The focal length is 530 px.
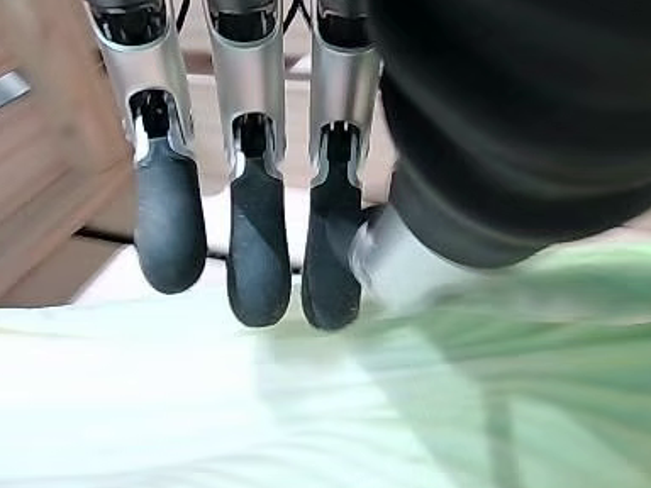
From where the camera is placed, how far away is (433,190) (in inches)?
2.94

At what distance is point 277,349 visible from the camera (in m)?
0.163

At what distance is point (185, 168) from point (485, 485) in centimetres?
11.8

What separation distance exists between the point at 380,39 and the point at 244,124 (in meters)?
0.078

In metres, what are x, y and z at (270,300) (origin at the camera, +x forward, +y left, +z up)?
(0.123, 0.013, -0.013)

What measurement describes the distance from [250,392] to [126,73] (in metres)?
0.094

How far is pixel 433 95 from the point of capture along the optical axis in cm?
6.3

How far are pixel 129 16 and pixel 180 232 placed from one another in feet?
0.144

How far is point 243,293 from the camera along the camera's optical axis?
124 millimetres

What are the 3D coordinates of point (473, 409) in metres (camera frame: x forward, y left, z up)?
(0.154, -0.043, -0.048)

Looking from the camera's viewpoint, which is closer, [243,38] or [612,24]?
[612,24]

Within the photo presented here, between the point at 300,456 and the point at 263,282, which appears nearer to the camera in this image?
the point at 263,282

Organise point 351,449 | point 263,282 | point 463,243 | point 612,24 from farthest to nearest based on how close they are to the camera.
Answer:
1. point 351,449
2. point 263,282
3. point 463,243
4. point 612,24

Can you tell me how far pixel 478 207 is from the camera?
70 millimetres

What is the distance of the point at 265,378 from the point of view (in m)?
0.160

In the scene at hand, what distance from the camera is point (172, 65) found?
122mm

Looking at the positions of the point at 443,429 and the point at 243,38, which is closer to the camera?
the point at 243,38

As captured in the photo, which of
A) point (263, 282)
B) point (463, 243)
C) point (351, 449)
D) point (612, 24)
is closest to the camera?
point (612, 24)

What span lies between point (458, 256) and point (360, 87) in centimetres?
5.9

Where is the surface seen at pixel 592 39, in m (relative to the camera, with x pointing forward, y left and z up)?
(0.049, -0.024, 0.018)

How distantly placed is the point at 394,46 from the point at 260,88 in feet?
0.253

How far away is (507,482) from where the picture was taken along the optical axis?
5.87 inches

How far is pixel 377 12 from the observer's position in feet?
0.221
